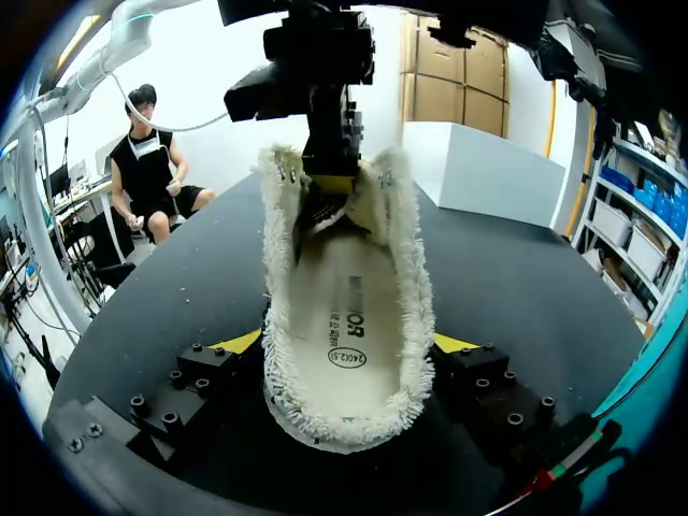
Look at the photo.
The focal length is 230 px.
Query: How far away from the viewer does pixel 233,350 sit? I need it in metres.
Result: 0.08 metres
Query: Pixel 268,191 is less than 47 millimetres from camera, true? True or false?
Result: false
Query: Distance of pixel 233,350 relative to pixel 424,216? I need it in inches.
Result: 12 inches
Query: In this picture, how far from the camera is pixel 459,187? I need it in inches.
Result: 13 inches
